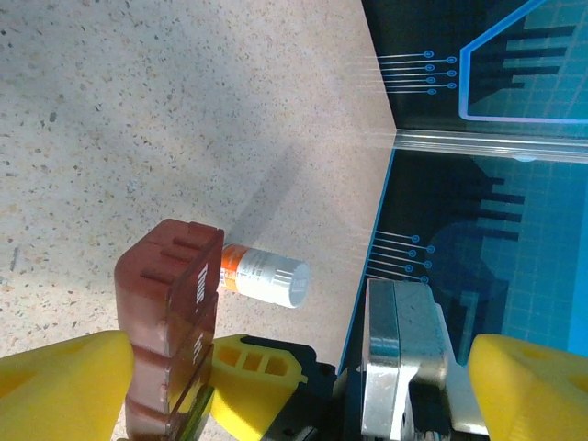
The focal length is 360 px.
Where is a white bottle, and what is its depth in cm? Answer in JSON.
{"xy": [266, 276], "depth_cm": 30.5}
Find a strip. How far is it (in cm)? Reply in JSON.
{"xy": [170, 312], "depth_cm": 9.8}
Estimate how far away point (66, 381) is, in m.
0.071
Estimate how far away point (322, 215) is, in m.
0.554
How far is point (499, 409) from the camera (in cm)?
8.0
